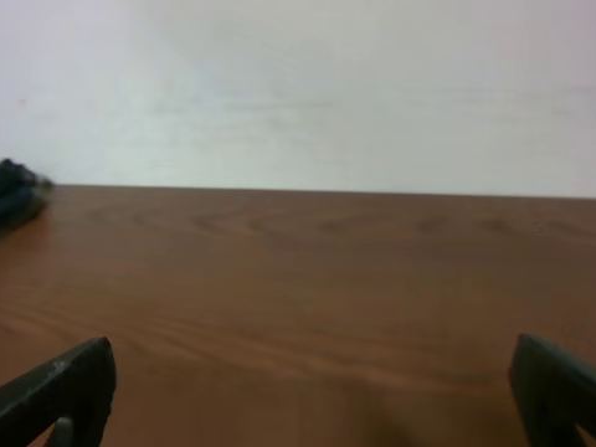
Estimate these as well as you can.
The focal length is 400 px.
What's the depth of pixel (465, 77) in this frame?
It's 20 inches away.

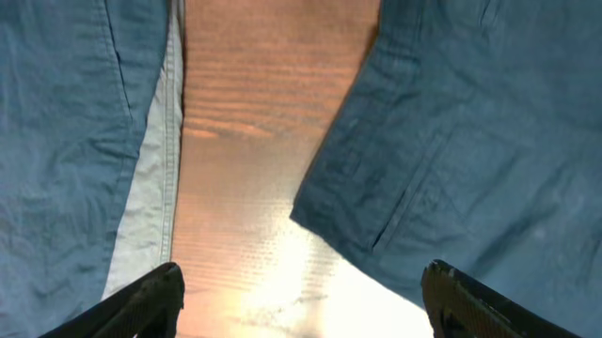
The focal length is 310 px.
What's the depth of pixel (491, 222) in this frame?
It's 13 inches away.

